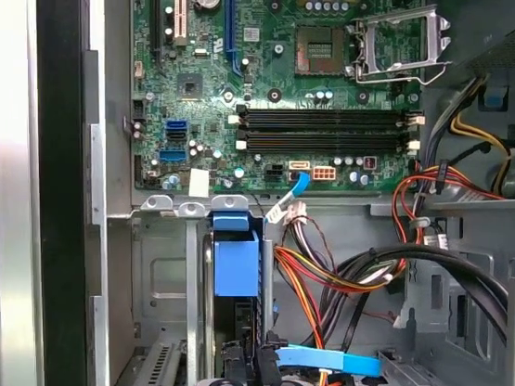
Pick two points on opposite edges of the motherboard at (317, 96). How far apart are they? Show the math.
Real size ≈ 24.5 cm
Edge pixels: (133, 96), (419, 96)
Size in the image = 419 - 133 = 286 px
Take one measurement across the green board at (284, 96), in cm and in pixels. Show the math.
Real size ≈ 24.5 cm
Edge pixels: (133, 96), (419, 96)
Size in the image = 419 - 133 = 286 px
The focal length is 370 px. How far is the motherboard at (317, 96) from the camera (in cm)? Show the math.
Depth = focal length · real size / size in the image = 370 · 24.5 / 286 = 31.7 cm
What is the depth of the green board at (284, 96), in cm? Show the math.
Depth = focal length · real size / size in the image = 370 · 24.5 / 286 = 31.7 cm
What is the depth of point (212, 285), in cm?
18.2
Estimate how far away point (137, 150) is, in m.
0.313
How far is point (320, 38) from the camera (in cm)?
31.0
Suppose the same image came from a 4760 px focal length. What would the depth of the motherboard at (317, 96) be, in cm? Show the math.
Depth = focal length · real size / size in the image = 4760 · 24.5 / 286 = 407.8 cm
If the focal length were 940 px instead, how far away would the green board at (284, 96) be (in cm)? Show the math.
Depth = focal length · real size / size in the image = 940 · 24.5 / 286 = 80.5 cm
